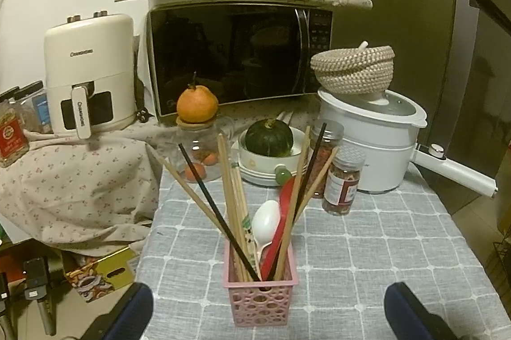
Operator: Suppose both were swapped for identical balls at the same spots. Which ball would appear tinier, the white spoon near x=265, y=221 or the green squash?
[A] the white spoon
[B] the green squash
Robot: B
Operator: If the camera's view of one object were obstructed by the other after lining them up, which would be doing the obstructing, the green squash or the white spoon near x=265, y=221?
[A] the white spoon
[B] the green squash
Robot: A
